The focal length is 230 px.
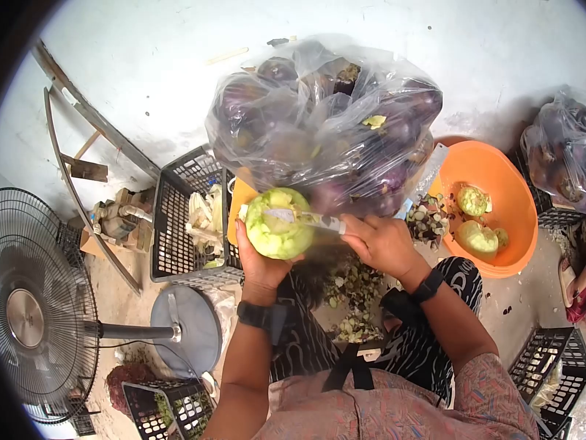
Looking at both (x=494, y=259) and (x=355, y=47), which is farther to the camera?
(x=494, y=259)

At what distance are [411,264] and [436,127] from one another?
2.432 feet

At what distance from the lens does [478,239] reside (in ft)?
1.78

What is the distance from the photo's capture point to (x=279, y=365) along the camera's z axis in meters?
0.35

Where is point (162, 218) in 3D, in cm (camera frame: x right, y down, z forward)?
(-51.0, -1.2, 76.9)

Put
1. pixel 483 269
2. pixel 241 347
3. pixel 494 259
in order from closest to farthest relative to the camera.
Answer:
pixel 241 347 → pixel 483 269 → pixel 494 259

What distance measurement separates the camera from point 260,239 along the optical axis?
0.32 meters

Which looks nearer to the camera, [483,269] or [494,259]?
[483,269]

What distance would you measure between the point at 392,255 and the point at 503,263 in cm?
63.8

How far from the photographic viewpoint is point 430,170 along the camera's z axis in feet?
1.71

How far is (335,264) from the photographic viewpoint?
803mm

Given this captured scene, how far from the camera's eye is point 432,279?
27.4 centimetres

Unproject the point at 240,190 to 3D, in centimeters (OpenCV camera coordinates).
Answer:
(-15.3, -8.5, 63.6)

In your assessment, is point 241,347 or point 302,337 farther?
point 302,337

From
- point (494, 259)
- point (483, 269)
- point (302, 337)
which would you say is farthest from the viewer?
point (494, 259)

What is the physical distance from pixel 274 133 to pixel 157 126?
0.72 m

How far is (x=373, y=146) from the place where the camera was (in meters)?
0.33

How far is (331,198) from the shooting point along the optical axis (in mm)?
399

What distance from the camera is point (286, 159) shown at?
13.71 inches

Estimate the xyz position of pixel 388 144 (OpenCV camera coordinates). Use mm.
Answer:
(151, -125, 328)

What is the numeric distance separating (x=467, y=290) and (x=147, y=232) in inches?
50.37

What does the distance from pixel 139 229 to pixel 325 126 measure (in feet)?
3.48

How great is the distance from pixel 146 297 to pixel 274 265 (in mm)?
970
